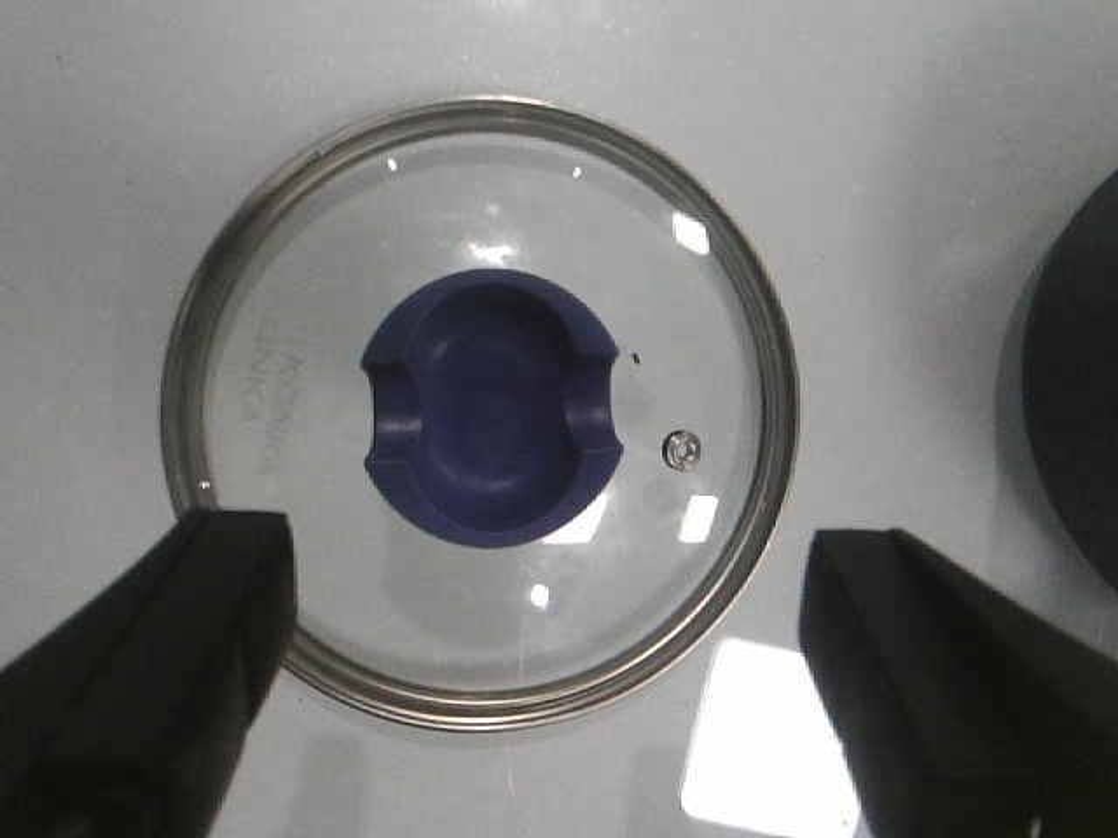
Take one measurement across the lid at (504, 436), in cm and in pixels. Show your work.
Real size ~ 17.3 cm
Opposite edges: (305, 153), (666, 665)
Size in pixels = sqrt((666 - 305)**2 + (665 - 153)**2) = 626 px
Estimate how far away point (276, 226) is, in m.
0.239
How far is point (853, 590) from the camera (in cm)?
9.5
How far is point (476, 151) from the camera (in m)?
0.244
